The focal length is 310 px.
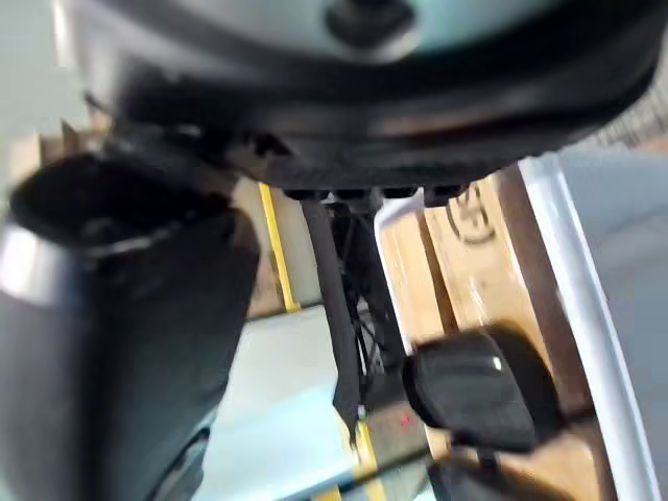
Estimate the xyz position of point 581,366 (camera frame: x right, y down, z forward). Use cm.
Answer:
(22.4, 10.3, 29.6)

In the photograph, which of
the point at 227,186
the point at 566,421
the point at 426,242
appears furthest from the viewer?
the point at 426,242

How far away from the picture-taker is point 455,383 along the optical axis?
1.277ft

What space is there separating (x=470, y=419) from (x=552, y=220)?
0.25 metres

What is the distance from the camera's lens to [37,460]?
5.3 centimetres

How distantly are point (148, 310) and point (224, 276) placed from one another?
0.72 inches

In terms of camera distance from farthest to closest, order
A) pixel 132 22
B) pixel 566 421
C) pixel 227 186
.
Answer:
pixel 566 421 → pixel 227 186 → pixel 132 22

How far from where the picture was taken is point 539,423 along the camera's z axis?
11.75 inches

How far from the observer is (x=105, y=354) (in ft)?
0.17

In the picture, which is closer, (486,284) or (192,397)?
(192,397)

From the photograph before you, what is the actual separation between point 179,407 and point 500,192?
0.32 meters

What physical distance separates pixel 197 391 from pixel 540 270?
1.050 feet

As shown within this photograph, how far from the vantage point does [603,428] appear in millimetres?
273

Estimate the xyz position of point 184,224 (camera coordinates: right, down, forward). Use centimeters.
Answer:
(-2.8, -0.6, 5.6)

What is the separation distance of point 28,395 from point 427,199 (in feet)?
0.33

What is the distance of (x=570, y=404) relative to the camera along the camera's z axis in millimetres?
299

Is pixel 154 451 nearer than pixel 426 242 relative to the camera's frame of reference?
Yes

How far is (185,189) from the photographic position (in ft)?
0.20

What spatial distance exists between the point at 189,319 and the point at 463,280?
0.36m

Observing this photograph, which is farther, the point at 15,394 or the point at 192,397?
the point at 192,397

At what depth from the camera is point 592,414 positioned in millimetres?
286

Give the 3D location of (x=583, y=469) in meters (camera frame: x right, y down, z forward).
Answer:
(0.228, 0.201, 0.296)

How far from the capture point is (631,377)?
0.856ft
